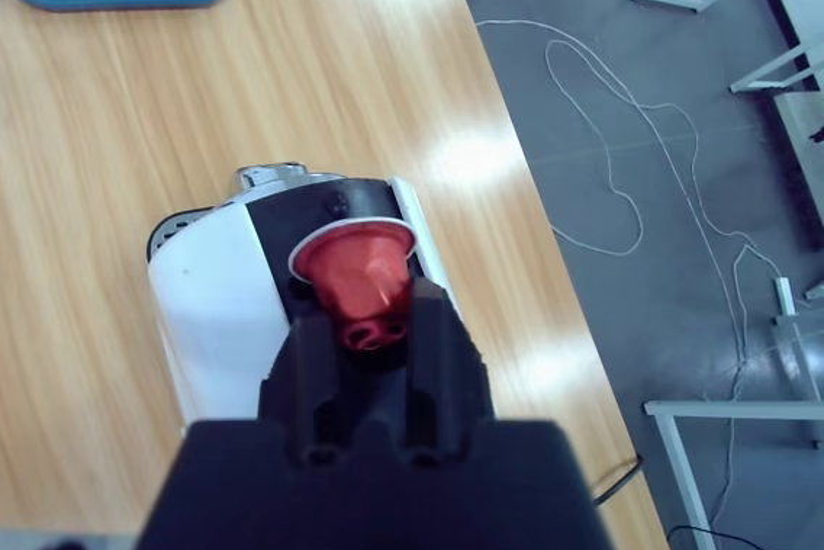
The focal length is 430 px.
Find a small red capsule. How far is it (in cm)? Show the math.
Pixel: (351, 275)
Endpoints: (351, 219), (351, 349)
Size in the image = 349 - 219 = 130 px
Physical size ≈ 3.2 cm
Distance from the camera = focal length * physical size / size in the image = 430 * 3.2 / 130 = 10.6 cm
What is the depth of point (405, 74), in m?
0.437
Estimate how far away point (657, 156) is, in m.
2.007
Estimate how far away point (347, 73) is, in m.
0.407
